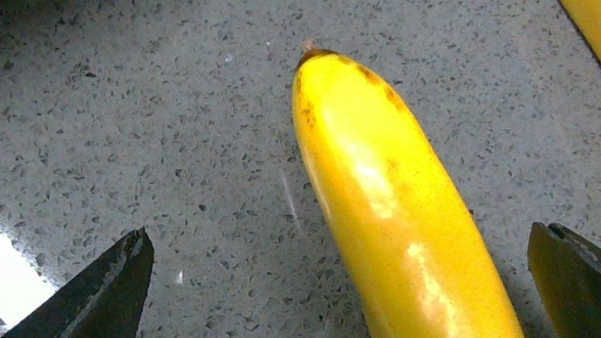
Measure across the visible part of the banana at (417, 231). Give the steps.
Physical size ≈ 3.7 cm
Opposite edges: (342, 257), (470, 214)
Apparent size = √((470 − 342)² + (257 − 214)²) = 135 px
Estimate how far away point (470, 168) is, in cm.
17.0
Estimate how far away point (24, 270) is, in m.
0.13
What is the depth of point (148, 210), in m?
0.14
